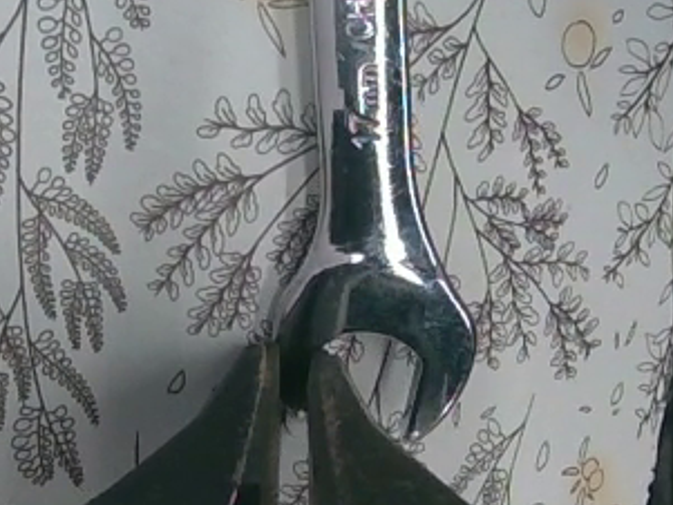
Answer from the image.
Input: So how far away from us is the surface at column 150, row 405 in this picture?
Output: Approx. 14.3 cm.
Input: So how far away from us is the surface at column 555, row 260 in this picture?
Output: Approx. 18.3 cm.
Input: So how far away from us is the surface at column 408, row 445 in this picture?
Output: Approx. 17.2 cm.
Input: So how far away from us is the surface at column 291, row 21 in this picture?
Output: Approx. 14.4 cm.
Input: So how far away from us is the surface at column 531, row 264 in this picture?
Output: Approx. 17.9 cm.
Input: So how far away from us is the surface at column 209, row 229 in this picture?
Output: Approx. 14.3 cm.
